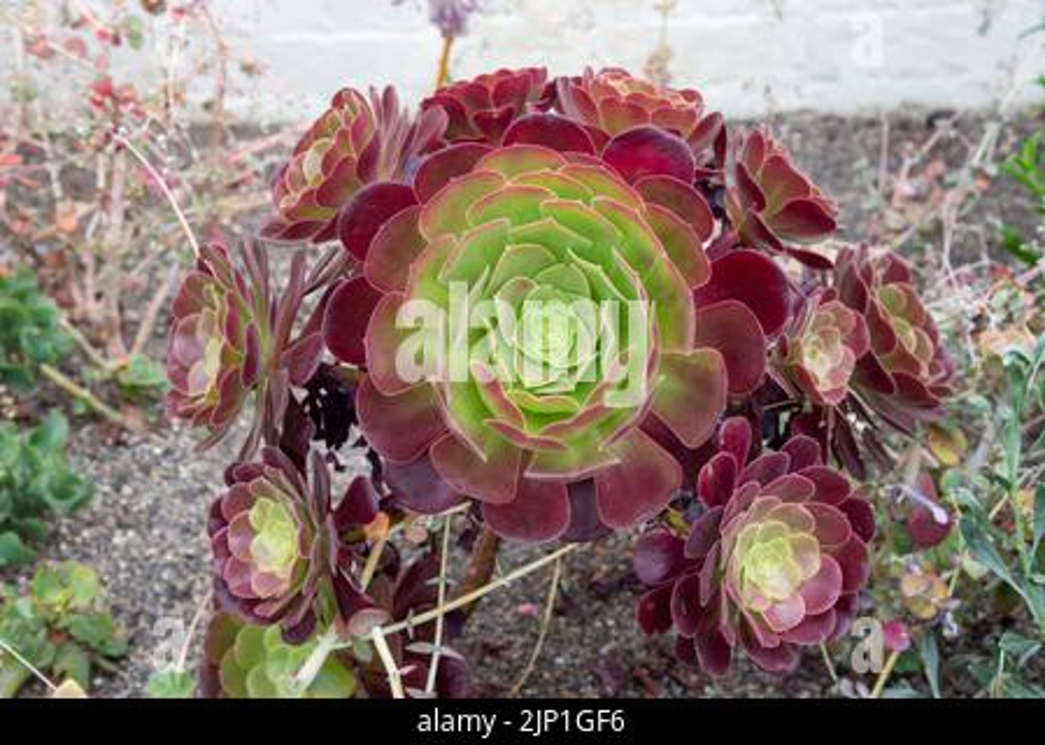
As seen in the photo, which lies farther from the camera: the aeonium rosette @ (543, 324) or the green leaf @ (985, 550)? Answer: green leaf
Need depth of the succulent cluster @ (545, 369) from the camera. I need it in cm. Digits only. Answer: 93.9
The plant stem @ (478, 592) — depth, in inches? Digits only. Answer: 46.2
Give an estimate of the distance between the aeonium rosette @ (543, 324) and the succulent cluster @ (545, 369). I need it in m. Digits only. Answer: 0.020
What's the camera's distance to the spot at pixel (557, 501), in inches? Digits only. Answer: 38.0
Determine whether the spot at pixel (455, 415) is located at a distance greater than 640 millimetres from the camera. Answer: Yes.
